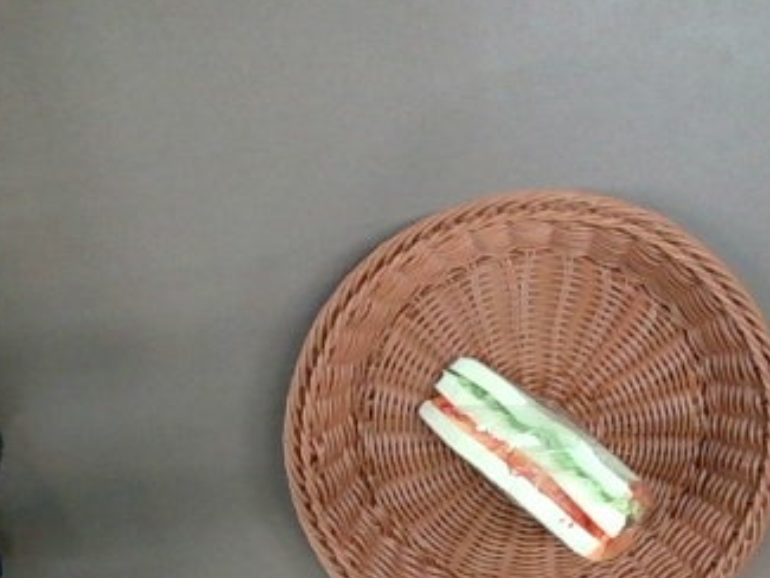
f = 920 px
Relative to the sandwich, is the camera's pointing error a leftward one?
yes
Which one would be too big for the other's tight-fitting case, the round reddish-brown basket at pixel (581, 294) or the sandwich?
the round reddish-brown basket
If the robot shifts sideways to the camera's right, does it go toward or away from the sandwich?
toward
If a slot were cut just big enough for the round reddish-brown basket at pixel (581, 294) to pass through lying flat, could the sandwich also pass through it?
yes
